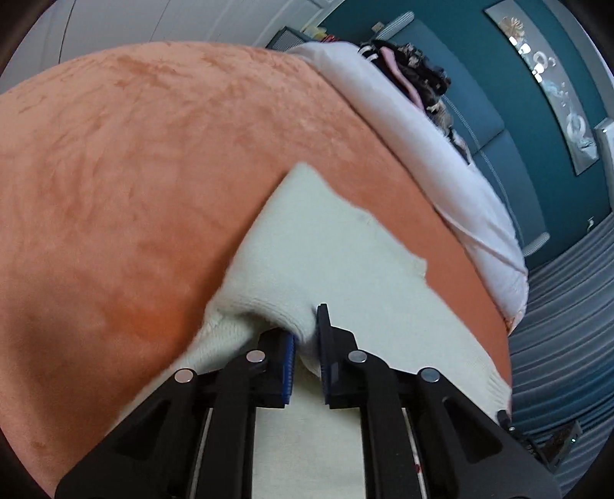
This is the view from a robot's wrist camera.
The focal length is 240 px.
How distant is the spot at x=329, y=137 from the orange bedspread at x=146, y=199?
a) 28.1 centimetres b) 15.5 centimetres c) 51.0 centimetres d) 92.6 centimetres

a)

The spot at x=422, y=81 or the spot at x=283, y=228, farther from camera?
a) the spot at x=283, y=228 b) the spot at x=422, y=81

b)

Order the orange bedspread at x=146, y=199 and the spot at x=329, y=137 by distance to the camera: which is closest?
a) the spot at x=329, y=137 b) the orange bedspread at x=146, y=199

b)

Ranking the spot at x=400, y=119 and the spot at x=134, y=116 by distance from the camera, which comes out farther?
a) the spot at x=400, y=119 b) the spot at x=134, y=116

a)

Say the depth of the spot at x=166, y=308.
a) 17.6 centimetres b) 9.9 centimetres

b)

Camera distance of the spot at x=235, y=245?
a) 14.2 centimetres b) 27.4 centimetres

a)

